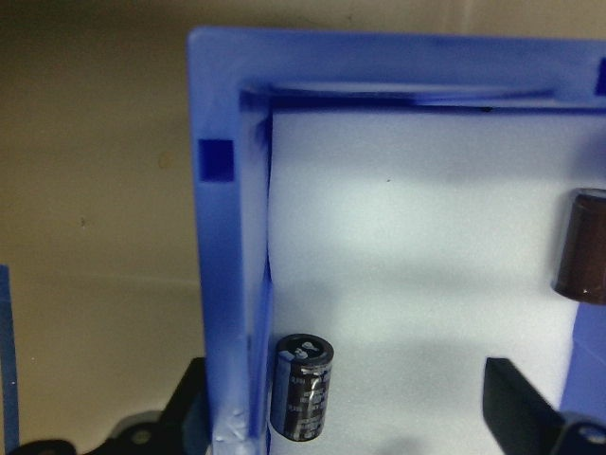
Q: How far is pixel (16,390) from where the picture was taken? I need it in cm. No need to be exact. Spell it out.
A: twenty-five centimetres
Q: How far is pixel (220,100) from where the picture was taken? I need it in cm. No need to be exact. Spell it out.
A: ten centimetres
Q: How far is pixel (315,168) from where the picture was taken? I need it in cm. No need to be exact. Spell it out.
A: twenty-one centimetres
